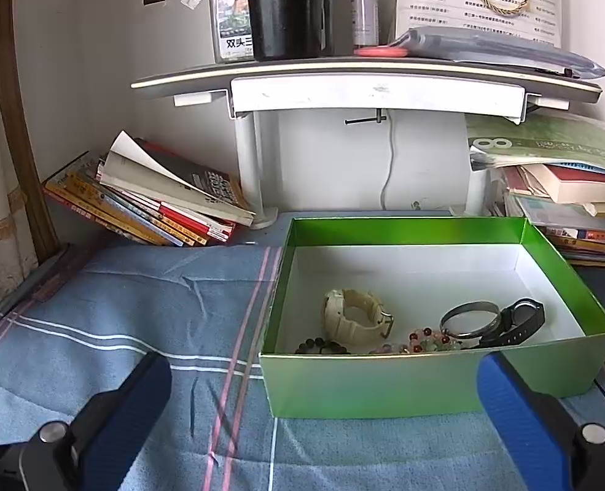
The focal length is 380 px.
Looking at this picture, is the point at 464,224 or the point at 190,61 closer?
the point at 464,224

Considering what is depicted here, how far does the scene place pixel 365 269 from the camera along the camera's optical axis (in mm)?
428

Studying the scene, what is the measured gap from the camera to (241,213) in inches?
19.86

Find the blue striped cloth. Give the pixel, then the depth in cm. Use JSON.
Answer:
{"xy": [137, 323], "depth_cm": 37.0}

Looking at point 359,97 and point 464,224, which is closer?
point 359,97

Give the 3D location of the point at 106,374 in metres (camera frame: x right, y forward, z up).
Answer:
(-0.189, 0.313, -0.122)

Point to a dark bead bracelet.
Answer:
[322, 346]

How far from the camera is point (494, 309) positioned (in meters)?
0.328

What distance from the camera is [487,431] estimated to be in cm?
23.7

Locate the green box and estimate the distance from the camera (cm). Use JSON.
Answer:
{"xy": [430, 384], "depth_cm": 23.8}

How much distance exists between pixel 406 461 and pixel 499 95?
0.292 m

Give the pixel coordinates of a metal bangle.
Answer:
(470, 318)

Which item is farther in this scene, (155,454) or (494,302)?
(494,302)

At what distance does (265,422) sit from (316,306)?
145mm

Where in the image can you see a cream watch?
(354, 311)

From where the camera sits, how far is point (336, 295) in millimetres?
335

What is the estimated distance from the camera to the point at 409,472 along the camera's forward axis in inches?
8.64

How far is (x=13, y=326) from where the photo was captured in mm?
366

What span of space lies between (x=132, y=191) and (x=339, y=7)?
0.332 m

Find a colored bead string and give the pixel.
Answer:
[424, 339]

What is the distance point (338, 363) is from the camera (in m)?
0.232

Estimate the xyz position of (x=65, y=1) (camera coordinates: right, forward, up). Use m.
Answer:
(-0.406, 0.442, 0.408)

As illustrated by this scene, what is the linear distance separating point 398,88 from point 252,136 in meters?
0.291
